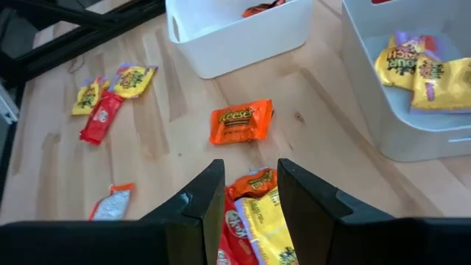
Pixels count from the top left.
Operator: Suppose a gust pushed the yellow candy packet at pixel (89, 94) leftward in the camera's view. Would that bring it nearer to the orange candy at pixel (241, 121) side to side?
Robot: no
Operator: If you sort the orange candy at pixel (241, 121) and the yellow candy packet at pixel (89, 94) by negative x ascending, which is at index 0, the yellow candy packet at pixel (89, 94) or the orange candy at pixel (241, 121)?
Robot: the orange candy
